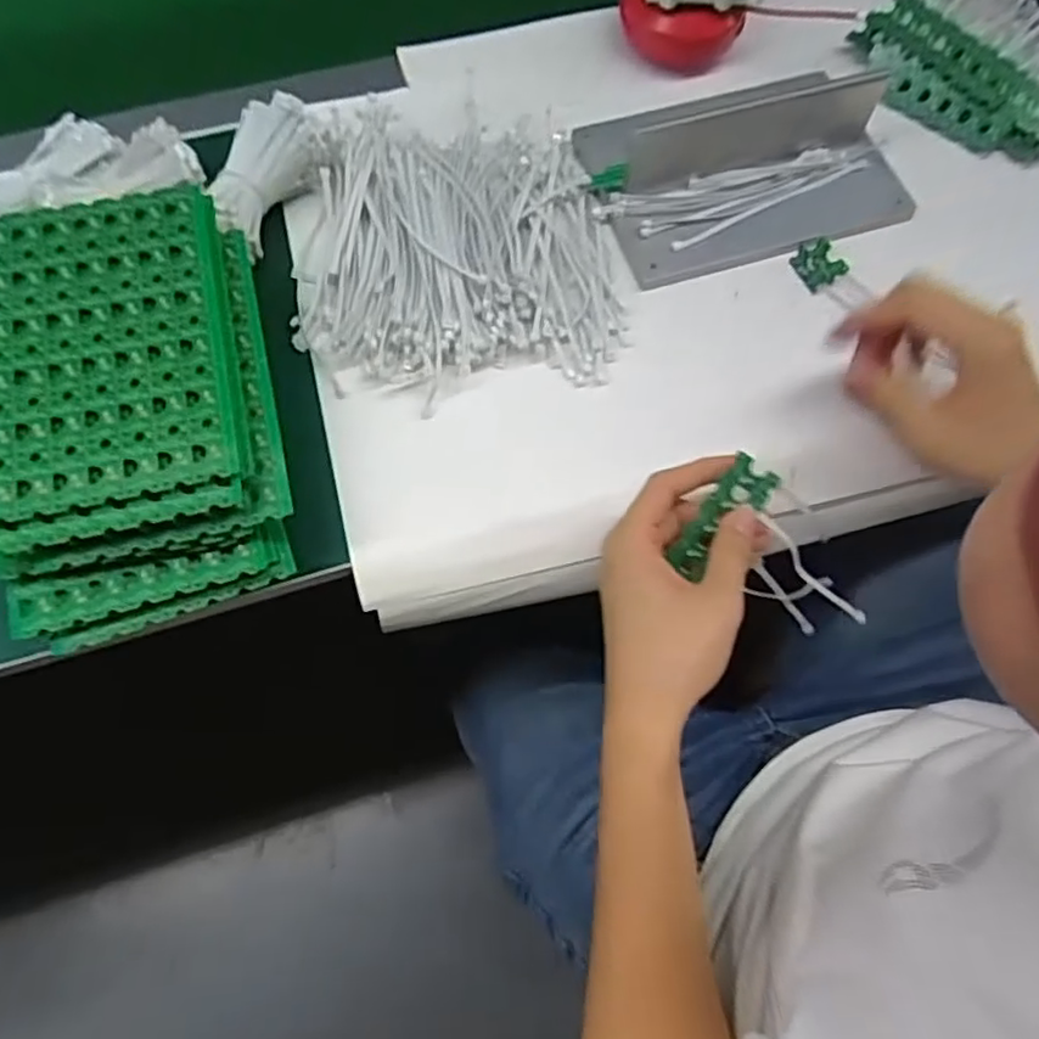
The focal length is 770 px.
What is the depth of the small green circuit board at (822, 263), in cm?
51.9
